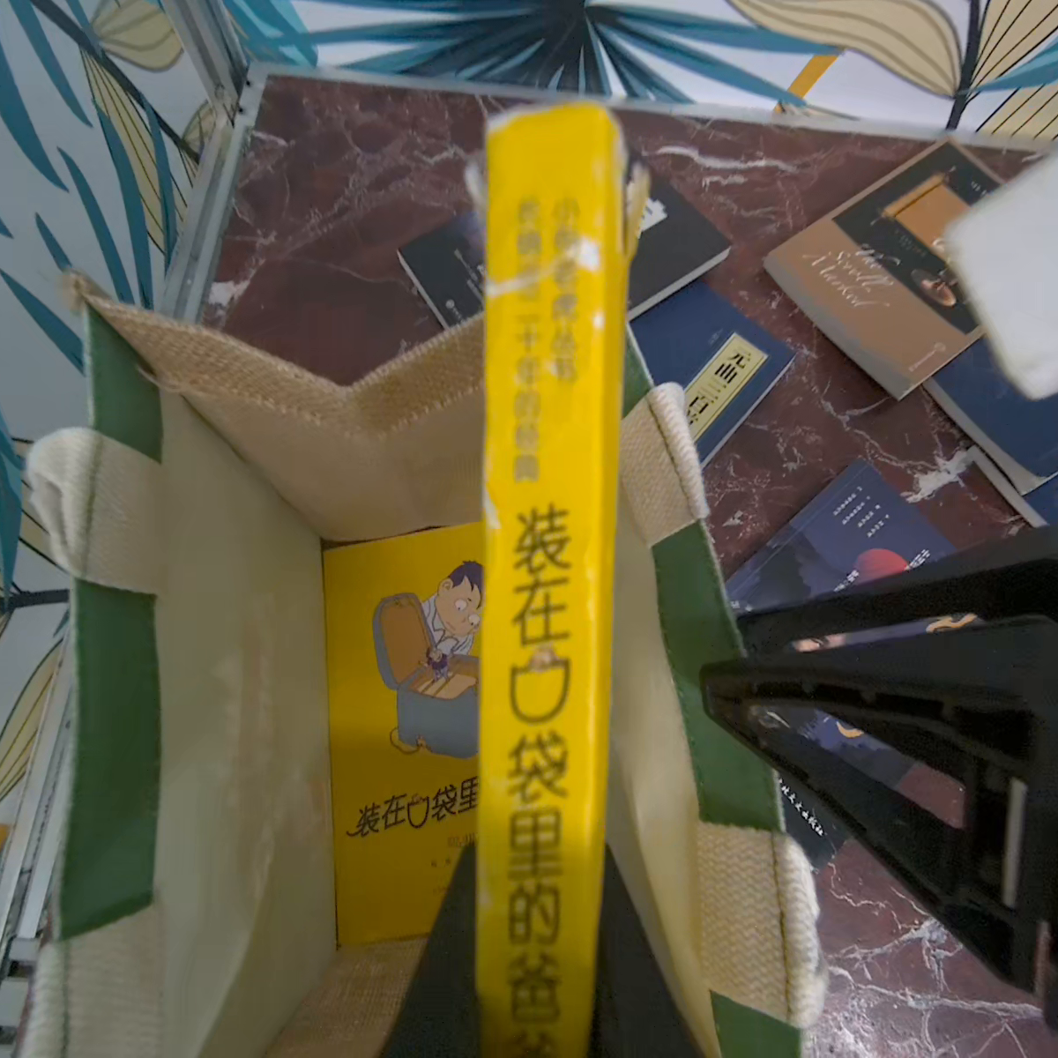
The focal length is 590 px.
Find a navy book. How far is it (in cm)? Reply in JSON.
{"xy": [708, 350], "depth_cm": 43.7}
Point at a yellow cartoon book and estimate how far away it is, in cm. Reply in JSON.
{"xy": [403, 585], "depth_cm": 35.7}
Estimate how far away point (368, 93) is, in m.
0.51
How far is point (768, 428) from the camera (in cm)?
43.6
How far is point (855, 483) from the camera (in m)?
0.41
